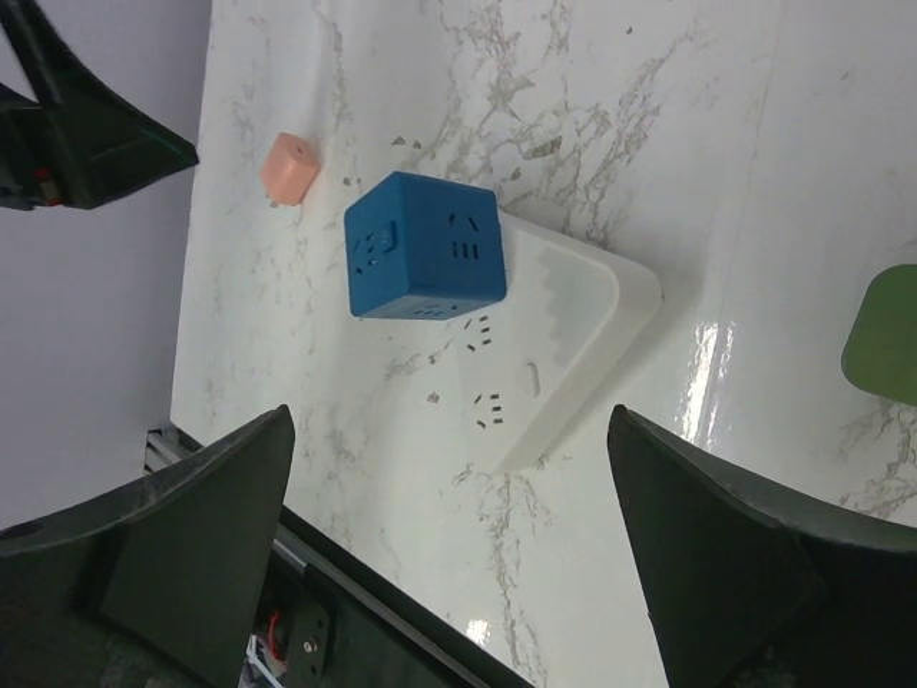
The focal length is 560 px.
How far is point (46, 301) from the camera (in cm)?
59.6
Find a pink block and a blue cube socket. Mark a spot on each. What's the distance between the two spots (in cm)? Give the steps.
Pink block: at (291, 168), depth ≈ 44.7 cm
Blue cube socket: at (424, 244), depth ≈ 25.7 cm
Difference in the image plane ≈ 15.1 cm
Depth difference = 44.7 − 25.7 = 19.0 cm
Distance = √(difference in the image plane² + depth difference²) = √(15.1² + 19.0²) = 24.3 cm
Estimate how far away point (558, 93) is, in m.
0.310
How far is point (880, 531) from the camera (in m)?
0.072
